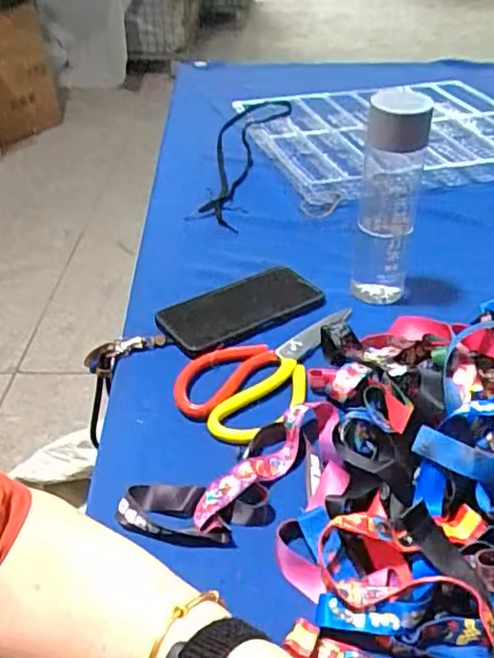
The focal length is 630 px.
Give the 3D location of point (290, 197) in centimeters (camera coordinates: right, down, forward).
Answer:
(6.0, -17.9, 86.3)

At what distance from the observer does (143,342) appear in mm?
602

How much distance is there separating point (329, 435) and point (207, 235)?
37.7 cm

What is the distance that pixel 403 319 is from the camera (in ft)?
1.809

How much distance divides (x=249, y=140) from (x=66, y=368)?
3.153ft

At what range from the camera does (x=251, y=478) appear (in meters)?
0.455

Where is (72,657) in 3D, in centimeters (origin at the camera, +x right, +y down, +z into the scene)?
(-9.0, 17.0, 32.0)

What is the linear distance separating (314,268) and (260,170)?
0.297 meters

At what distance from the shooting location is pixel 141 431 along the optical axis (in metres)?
0.522

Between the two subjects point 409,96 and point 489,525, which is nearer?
point 489,525

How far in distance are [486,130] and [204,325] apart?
27.95 inches

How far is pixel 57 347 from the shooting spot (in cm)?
178.4

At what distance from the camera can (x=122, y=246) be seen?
7.110 feet

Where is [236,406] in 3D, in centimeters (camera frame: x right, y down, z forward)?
(-0.9, 6.5, 52.7)

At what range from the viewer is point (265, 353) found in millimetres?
581

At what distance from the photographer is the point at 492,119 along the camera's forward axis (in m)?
1.048

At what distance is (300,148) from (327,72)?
1.396 ft

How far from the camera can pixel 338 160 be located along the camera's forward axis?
3.238ft

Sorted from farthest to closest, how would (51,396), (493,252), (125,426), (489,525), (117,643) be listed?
(51,396) → (493,252) → (125,426) → (489,525) → (117,643)

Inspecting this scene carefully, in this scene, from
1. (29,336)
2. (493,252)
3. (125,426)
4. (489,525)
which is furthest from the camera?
(29,336)

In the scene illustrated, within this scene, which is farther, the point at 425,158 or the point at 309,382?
the point at 425,158

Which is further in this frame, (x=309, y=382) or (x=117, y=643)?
(x=309, y=382)

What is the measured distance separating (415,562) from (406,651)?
0.061 meters
